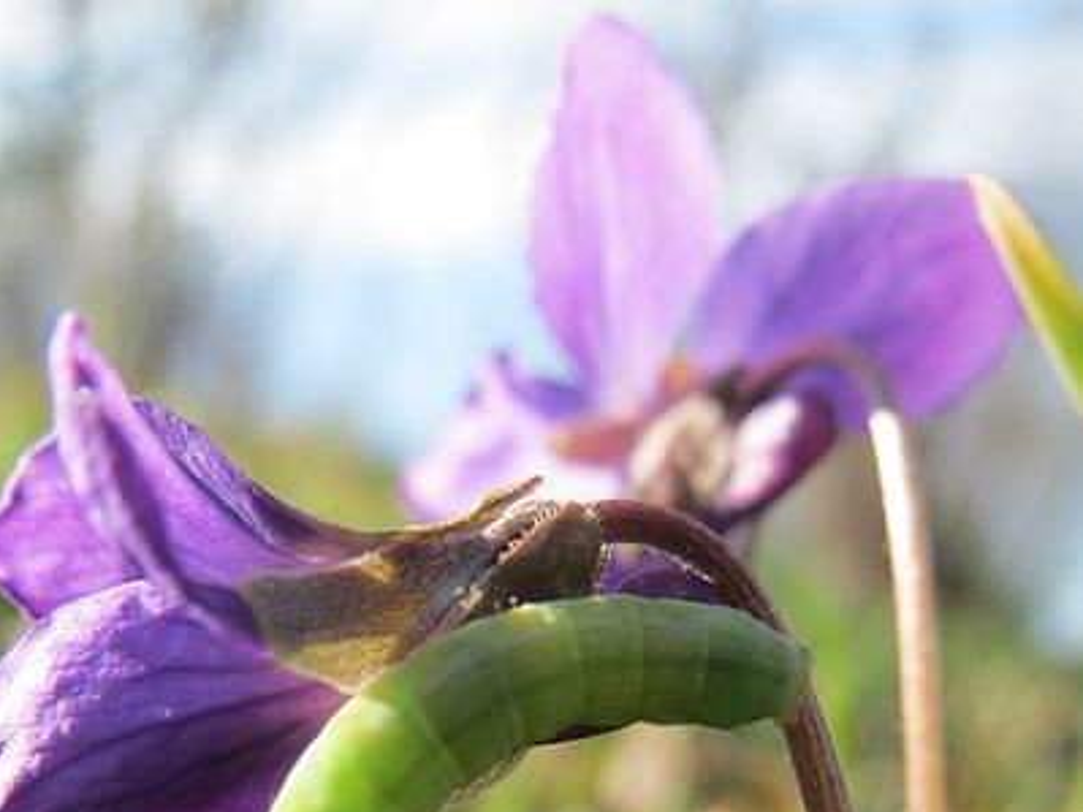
Could you tell me the width of the purple violet flower at x=728, y=310?
Answer: 20 millimeters.
How far is the purple petal at x=120, y=761 to the purple violet flower at x=728, y=310?
Answer: 44 millimeters.
